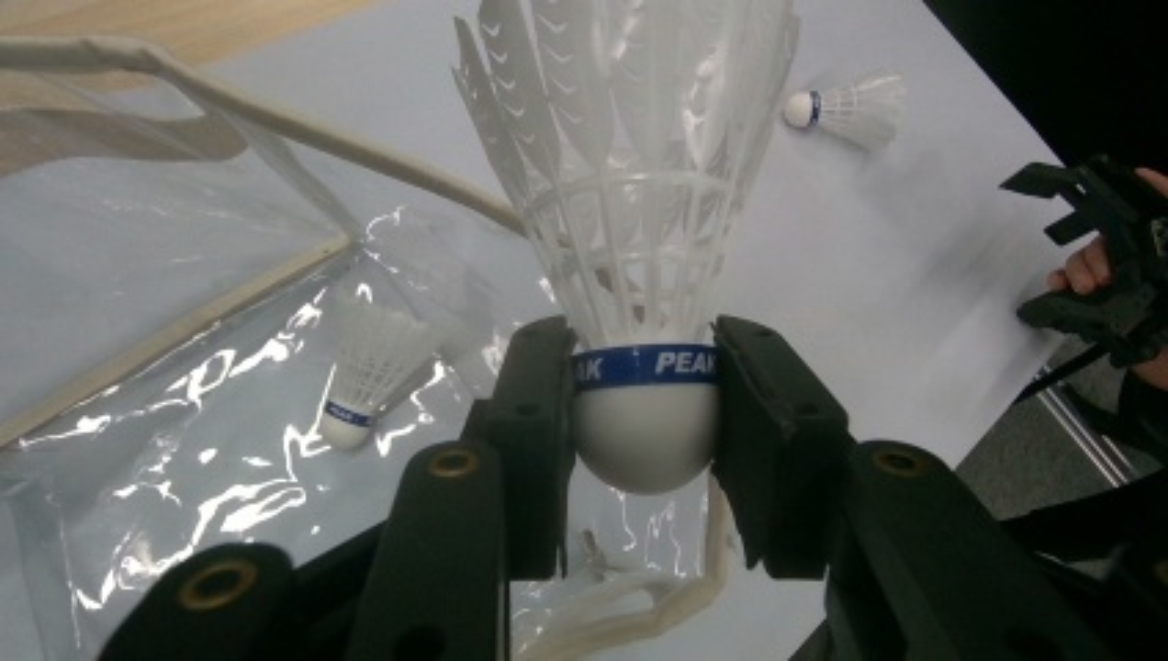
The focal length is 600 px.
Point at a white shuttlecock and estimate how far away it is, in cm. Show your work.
Pixel: (852, 111)
Endpoints: (815, 91), (900, 117)
Apparent size = √((900 − 815)² + (117 − 91)²) = 89 px
Real size ≈ 6.4 cm
Distance from the camera = focal length × real size ÷ apparent size = 600 × 6.4 ÷ 89 = 43.1 cm
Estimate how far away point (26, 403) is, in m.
0.291
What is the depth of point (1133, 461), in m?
1.388
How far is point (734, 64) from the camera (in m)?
0.086
